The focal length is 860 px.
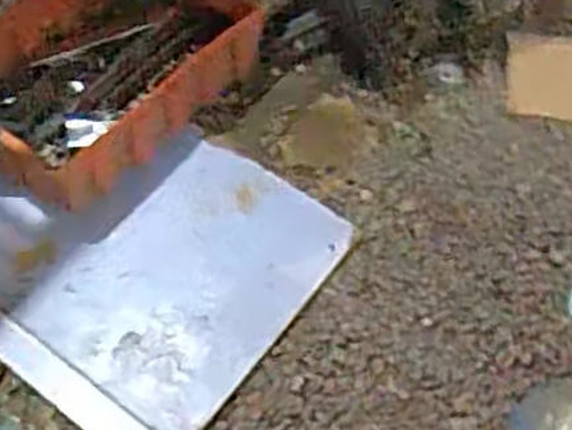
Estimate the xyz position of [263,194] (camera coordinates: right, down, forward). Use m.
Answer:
(-0.039, -0.037, 1.512)

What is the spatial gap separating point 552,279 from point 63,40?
0.986 metres

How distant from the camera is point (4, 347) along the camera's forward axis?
4.684ft

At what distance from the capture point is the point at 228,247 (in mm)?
1485

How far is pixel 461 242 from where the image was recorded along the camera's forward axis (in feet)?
4.999

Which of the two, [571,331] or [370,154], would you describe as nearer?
[571,331]

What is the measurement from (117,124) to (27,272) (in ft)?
0.988

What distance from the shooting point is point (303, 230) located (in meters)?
1.494

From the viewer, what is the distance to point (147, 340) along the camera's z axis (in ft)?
4.668

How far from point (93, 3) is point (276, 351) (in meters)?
0.724

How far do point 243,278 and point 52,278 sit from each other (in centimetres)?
32.3

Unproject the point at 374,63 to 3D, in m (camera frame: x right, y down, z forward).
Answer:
(0.177, -0.302, 1.690)

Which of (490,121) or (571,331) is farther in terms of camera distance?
(490,121)

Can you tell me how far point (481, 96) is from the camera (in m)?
1.673

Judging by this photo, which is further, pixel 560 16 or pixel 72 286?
pixel 560 16

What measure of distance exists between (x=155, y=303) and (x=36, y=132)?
0.389 m

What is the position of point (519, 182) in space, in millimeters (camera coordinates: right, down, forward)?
(430, -60, 1571)

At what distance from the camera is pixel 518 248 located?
4.946 feet

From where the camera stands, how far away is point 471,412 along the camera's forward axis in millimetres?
1370

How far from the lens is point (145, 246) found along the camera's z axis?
1498mm

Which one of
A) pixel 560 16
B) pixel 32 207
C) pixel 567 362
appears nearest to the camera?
pixel 567 362

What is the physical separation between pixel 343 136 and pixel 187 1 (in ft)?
1.262

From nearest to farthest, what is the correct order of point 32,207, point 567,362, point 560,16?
point 567,362, point 32,207, point 560,16
